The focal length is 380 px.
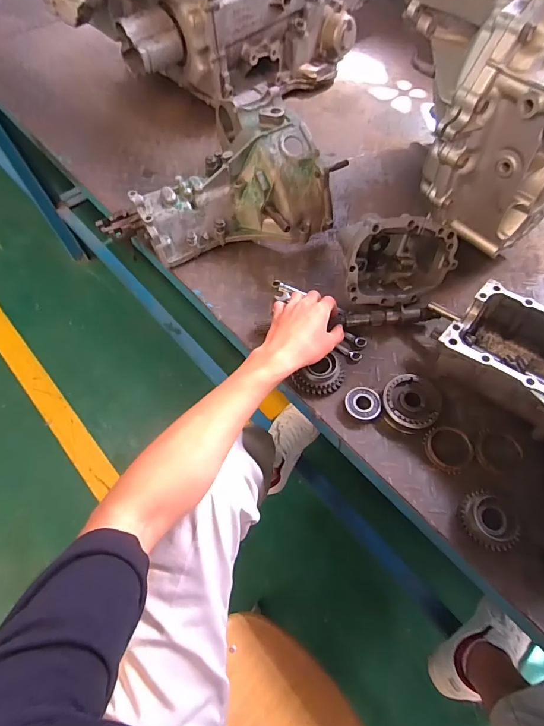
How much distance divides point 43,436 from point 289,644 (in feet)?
3.207

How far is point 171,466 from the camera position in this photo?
0.386 meters

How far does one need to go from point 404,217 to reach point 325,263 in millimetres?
168

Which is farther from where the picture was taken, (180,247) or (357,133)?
(357,133)

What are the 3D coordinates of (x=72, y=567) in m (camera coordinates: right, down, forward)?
(-0.157, 0.162, 0.300)

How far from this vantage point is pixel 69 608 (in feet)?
0.858

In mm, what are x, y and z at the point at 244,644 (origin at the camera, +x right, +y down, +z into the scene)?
(-43, 451, 592)

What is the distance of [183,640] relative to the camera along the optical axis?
0.413 metres

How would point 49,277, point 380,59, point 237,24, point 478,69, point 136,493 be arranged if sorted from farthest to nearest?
1. point 49,277
2. point 380,59
3. point 237,24
4. point 478,69
5. point 136,493

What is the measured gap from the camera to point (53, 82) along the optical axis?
90.3 centimetres

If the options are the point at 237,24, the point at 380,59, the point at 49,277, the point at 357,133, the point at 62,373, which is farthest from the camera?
the point at 49,277

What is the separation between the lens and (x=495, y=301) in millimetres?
511

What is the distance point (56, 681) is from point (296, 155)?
0.654 metres

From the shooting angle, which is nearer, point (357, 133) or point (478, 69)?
point (478, 69)

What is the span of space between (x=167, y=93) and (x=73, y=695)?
1043mm

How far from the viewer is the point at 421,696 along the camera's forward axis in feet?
2.771

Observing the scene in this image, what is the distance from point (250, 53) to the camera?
0.778m

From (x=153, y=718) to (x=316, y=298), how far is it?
1.720 feet

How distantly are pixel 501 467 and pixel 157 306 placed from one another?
954mm

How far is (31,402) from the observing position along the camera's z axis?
1.251m

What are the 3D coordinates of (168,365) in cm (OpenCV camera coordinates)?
(-33.5, 0.9, 125.5)

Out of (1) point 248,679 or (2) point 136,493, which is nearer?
(2) point 136,493

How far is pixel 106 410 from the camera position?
4.175ft
